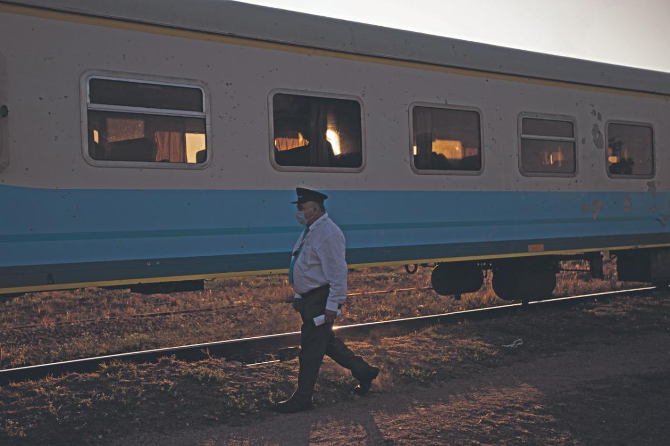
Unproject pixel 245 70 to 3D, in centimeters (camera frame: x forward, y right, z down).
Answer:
(596, -89, -151)

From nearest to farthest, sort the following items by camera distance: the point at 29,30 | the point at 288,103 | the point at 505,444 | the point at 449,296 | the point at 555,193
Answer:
the point at 505,444 → the point at 29,30 → the point at 288,103 → the point at 555,193 → the point at 449,296

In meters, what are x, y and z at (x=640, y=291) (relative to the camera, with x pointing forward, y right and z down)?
(10.19, 5.19, 1.16)

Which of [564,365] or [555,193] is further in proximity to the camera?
[555,193]

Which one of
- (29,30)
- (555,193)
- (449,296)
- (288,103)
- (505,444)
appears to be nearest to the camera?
(505,444)

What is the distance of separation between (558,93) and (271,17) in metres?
4.06

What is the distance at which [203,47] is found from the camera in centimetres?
578

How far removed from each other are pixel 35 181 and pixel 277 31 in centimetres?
274

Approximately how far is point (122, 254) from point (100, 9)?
219cm

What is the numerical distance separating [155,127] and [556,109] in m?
5.19

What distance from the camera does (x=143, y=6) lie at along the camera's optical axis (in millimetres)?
5512

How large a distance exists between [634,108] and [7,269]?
822cm

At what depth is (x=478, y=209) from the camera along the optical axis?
731 centimetres

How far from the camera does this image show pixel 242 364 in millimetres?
6277

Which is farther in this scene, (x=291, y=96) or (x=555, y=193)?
(x=555, y=193)

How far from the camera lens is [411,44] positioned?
6906mm

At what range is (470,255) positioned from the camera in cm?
724

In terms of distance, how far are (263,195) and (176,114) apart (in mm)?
1152

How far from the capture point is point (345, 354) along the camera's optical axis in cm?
523

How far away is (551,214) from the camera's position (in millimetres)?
7871

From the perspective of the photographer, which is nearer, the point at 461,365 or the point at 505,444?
the point at 505,444

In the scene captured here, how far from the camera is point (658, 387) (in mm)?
5430

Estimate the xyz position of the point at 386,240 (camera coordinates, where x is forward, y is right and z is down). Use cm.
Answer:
(668, 57, 20)
